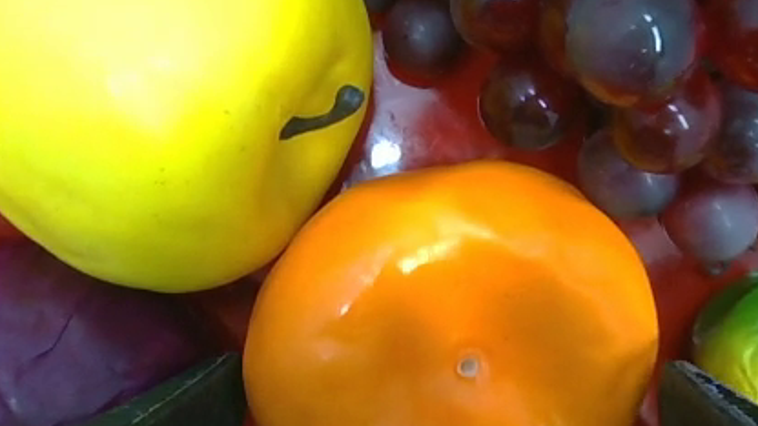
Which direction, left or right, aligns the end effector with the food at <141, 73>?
I'd say left.
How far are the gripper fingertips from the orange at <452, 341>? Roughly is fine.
roughly 3 centimeters
